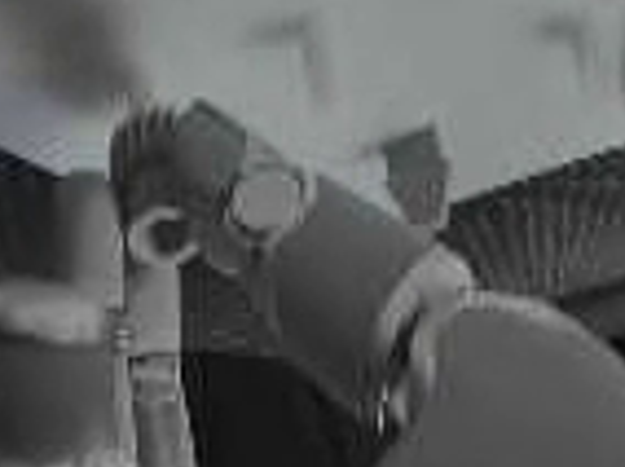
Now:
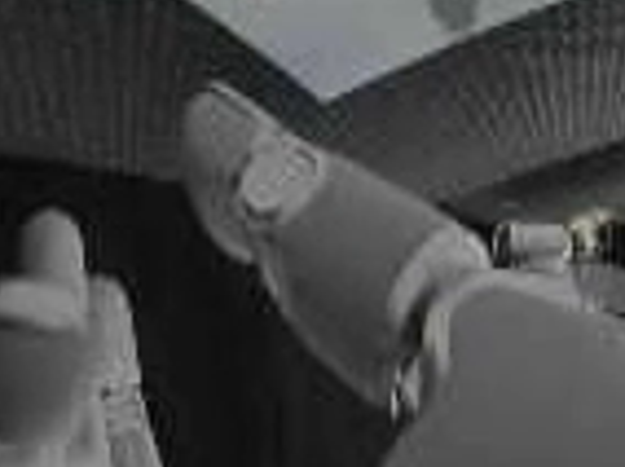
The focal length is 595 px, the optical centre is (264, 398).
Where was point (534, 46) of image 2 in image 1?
[512, 206]
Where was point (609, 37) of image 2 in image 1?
[599, 198]
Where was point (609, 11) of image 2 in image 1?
[603, 174]
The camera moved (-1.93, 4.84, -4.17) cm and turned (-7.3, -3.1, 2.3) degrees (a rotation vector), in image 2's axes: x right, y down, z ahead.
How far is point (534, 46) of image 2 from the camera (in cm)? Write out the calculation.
Match in image 1: (512, 206)
Lens distortion: too large to triangulate
Depth by eye ~ 31.0 cm
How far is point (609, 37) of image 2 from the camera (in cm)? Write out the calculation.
Match in image 1: (599, 198)
Lens distortion: too large to triangulate
Depth by eye ~ 31.2 cm
